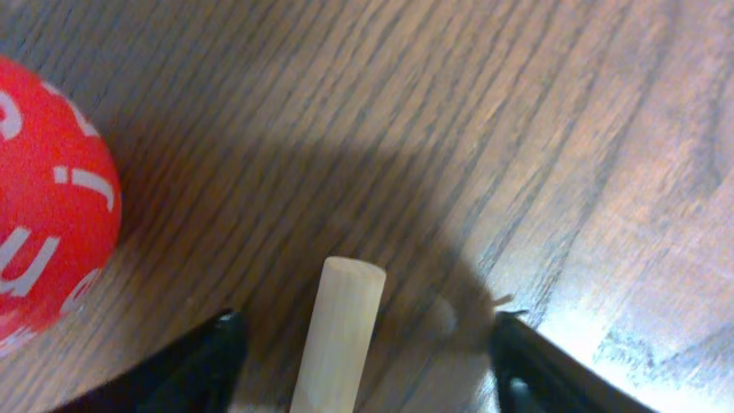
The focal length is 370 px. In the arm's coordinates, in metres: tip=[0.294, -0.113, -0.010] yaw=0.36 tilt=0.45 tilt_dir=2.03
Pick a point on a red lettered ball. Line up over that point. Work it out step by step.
Red lettered ball: at (60, 184)
Spot straight below the gripper: (362, 341)
Error right in the picture ≈ -0.052 m
Error up in the picture ≈ 0.038 m
Picture right, in the arm's axes = (cos(yaw), sin(yaw)) = (cos(0.36), sin(0.36)) = (0.936, 0.352)
Picture up, in the arm's axes = (-sin(yaw), cos(yaw)) = (-0.352, 0.936)
Move = error right * picture right + error up * picture up = -0.052 * (0.936, 0.352) + 0.038 * (-0.352, 0.936) = (-0.062, 0.017) m
Goal = tip + move = (0.294, -0.113) + (-0.062, 0.017) = (0.232, -0.096) m
Distance to move = sqrt((-0.062)^2 + 0.017^2) = 0.064 m
Lined up already (within 0.02 m)? 0.064 >= 0.02, so no
